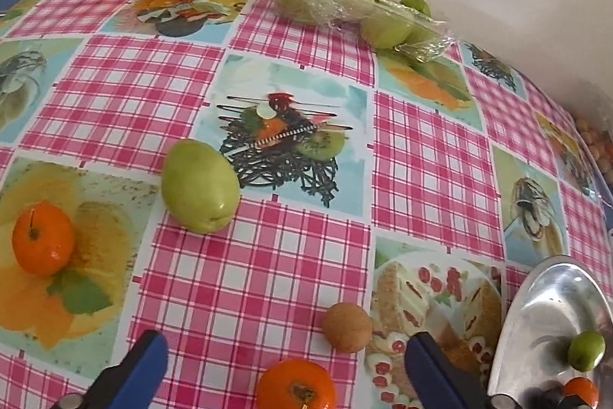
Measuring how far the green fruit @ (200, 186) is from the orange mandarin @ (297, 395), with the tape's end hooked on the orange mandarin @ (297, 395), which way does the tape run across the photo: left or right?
left
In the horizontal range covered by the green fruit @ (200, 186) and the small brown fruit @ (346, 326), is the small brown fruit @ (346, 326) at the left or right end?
right
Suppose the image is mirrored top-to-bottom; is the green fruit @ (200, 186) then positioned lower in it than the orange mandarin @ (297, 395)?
yes
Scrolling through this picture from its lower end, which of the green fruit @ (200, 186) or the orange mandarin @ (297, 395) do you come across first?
the orange mandarin
